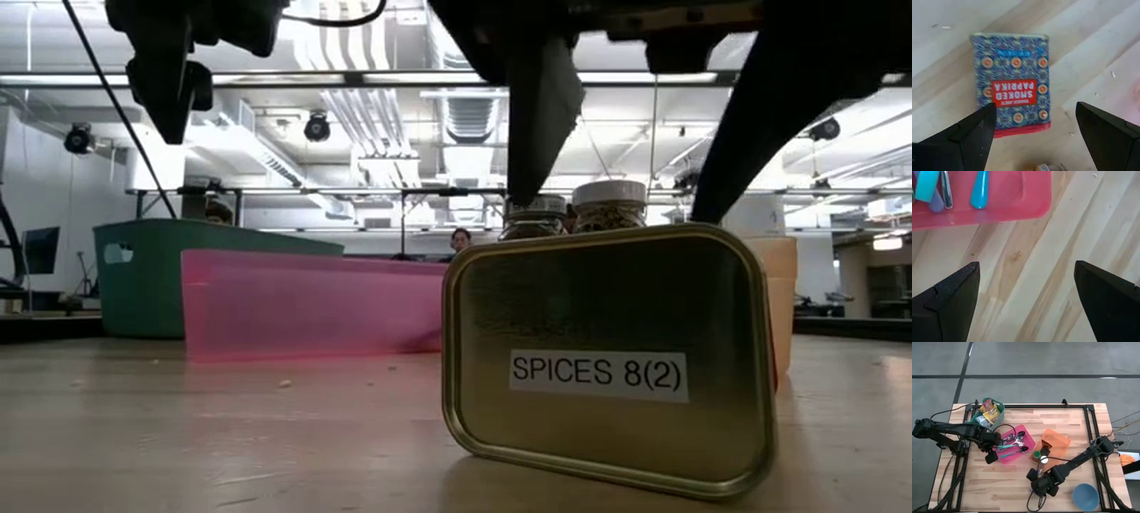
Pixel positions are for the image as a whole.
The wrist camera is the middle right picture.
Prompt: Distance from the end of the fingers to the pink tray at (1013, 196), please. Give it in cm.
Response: 16.9

